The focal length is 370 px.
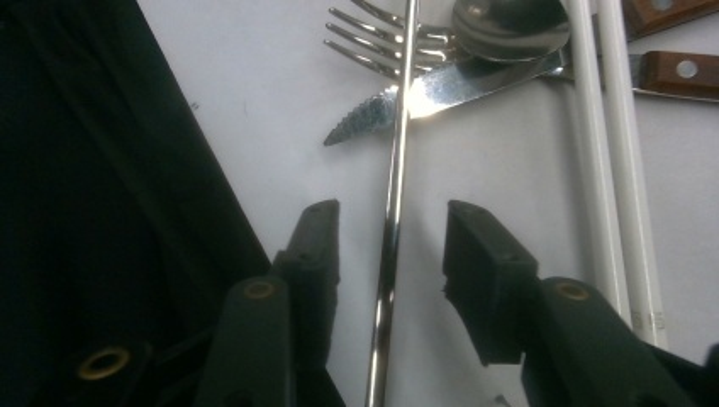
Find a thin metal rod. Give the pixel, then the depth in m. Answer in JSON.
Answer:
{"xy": [392, 212], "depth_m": 0.127}

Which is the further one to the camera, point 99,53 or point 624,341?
point 99,53

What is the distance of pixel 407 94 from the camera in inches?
4.91

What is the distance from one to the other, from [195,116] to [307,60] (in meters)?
0.047

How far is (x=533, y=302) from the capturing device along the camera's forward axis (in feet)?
0.222

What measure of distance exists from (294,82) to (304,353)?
9.8cm

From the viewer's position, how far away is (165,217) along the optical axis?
0.614 ft

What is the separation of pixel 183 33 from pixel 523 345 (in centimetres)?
15.4

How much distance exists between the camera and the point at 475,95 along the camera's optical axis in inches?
4.82

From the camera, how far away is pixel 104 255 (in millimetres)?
176

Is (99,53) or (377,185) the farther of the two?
(99,53)

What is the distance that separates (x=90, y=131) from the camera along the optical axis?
0.189 m

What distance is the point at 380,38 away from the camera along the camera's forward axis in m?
0.134

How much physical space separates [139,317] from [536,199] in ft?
0.605

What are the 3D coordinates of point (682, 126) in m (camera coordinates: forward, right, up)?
(0.124, 0.109, 0.026)

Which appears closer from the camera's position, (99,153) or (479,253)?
(479,253)

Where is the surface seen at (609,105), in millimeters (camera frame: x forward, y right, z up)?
(121, 83, 32)

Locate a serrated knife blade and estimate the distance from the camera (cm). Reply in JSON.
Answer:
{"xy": [441, 89], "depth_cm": 12.4}

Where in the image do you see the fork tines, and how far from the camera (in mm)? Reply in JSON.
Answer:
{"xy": [373, 43], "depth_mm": 131}

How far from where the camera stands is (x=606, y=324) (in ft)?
0.192
